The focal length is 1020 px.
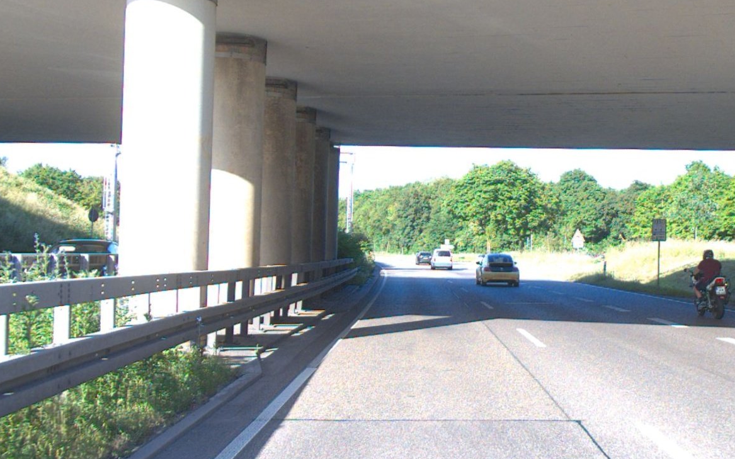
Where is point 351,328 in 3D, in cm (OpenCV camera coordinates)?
(-34, 200, 2144)

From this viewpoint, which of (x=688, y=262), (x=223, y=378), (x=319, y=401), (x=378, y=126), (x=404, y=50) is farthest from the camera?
(x=688, y=262)

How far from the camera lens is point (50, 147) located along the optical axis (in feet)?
163

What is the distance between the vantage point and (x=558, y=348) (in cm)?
1695

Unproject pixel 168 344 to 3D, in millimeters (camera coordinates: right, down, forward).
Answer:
(-1938, 1079, 10141)

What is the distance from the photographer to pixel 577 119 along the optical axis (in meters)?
29.2

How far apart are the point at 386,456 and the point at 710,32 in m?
11.8

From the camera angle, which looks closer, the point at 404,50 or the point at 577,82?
the point at 404,50

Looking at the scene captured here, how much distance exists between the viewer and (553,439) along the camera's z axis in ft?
28.3

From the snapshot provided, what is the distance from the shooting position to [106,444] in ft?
24.7

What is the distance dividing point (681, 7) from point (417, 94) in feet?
38.0

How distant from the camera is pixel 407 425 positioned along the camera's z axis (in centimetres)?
934

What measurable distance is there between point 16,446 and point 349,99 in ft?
71.6

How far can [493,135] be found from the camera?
34.8m

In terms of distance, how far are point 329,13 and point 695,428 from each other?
10698 millimetres

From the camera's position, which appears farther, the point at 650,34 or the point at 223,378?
the point at 650,34

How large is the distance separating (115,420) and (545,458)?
10.9 ft

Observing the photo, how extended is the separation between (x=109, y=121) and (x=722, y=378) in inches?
1121

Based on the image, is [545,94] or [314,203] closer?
[545,94]

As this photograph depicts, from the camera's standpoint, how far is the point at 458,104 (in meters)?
27.6

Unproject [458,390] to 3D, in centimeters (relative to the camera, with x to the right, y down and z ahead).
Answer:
(105, 177, 1164)

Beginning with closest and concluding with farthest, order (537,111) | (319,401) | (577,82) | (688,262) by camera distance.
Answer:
(319,401)
(577,82)
(537,111)
(688,262)

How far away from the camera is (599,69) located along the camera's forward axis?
69.3ft
